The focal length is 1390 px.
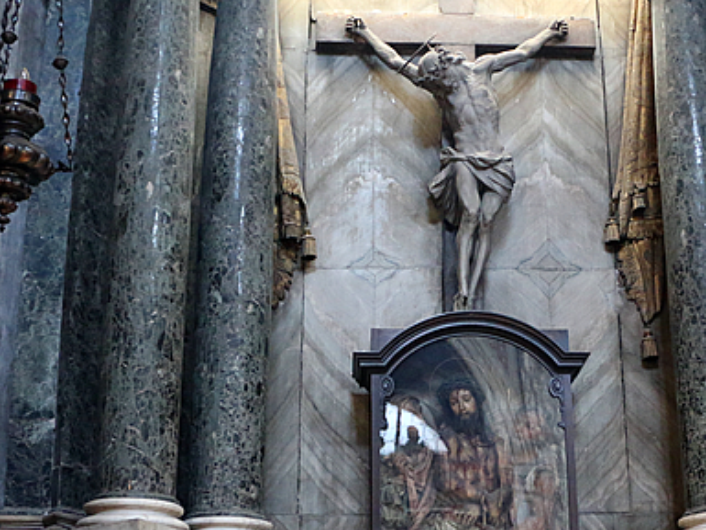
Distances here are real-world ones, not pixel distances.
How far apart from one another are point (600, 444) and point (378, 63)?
10.5ft

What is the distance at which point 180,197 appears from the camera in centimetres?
826

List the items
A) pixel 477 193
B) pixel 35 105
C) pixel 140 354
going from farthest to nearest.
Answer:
pixel 477 193, pixel 140 354, pixel 35 105

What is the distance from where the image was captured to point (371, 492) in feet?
26.8

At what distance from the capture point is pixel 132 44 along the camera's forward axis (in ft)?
28.1

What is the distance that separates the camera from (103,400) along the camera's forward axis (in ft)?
26.3

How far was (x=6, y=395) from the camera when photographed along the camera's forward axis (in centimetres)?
841

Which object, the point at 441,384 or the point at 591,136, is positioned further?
the point at 591,136

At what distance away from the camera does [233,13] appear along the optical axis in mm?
9012

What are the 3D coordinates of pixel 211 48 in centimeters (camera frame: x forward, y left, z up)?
(945, 93, 144)

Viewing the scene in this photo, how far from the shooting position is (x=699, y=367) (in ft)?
27.1

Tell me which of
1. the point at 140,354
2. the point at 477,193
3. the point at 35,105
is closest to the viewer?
the point at 35,105

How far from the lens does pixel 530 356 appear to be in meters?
8.51

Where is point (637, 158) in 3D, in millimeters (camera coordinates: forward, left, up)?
(9466, -1955, 734)

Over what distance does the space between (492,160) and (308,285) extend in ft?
4.94

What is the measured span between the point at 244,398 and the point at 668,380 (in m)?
2.94

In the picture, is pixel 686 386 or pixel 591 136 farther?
pixel 591 136

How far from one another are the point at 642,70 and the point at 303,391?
10.6ft

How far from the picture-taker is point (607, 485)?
29.4 ft

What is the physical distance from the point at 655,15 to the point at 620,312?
6.65 feet

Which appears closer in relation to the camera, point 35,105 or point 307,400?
point 35,105

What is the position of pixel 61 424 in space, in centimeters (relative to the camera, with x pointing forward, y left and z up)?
(821, 167, -92)

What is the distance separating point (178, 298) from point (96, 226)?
878mm
